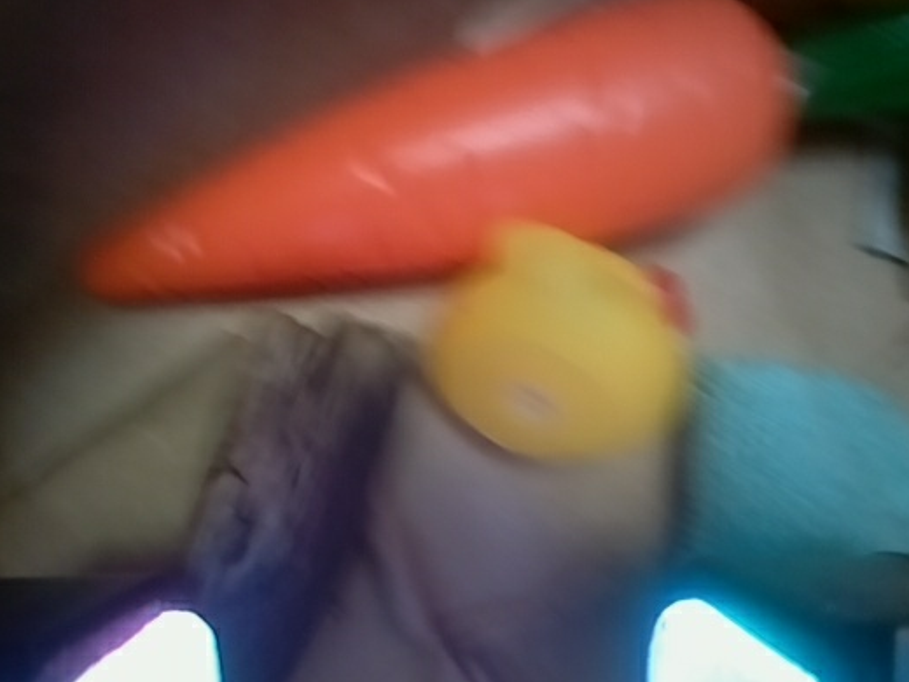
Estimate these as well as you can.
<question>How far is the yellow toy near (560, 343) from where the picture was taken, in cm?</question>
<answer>Around 6.4 cm</answer>
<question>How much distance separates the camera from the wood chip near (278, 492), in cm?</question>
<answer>Around 7.7 cm</answer>
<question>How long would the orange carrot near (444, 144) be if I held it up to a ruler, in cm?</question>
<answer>Around 9.3 cm</answer>
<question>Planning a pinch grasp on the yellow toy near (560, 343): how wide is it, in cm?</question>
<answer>Around 3.3 cm</answer>
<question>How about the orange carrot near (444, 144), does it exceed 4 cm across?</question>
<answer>No</answer>
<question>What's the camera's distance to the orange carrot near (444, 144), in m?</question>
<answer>Around 0.064 m</answer>
